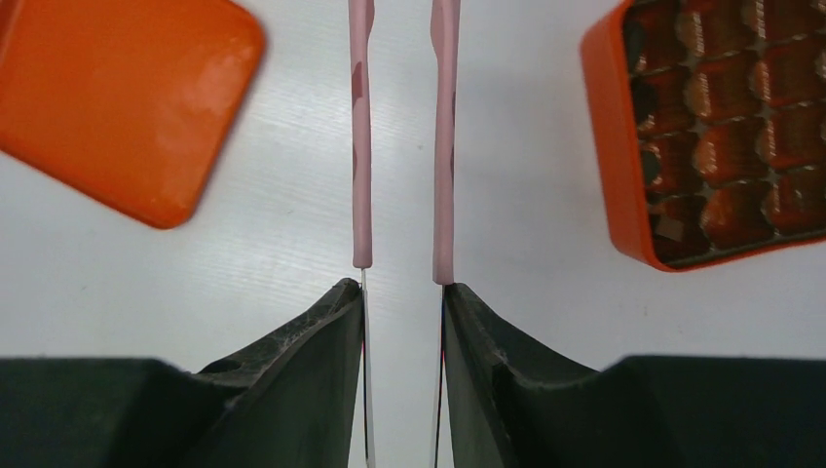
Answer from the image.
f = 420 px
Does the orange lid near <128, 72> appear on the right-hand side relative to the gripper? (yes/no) no
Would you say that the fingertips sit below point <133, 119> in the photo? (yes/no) yes
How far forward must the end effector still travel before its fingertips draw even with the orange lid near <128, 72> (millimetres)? 220 millimetres
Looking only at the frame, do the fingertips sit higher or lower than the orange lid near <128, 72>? lower
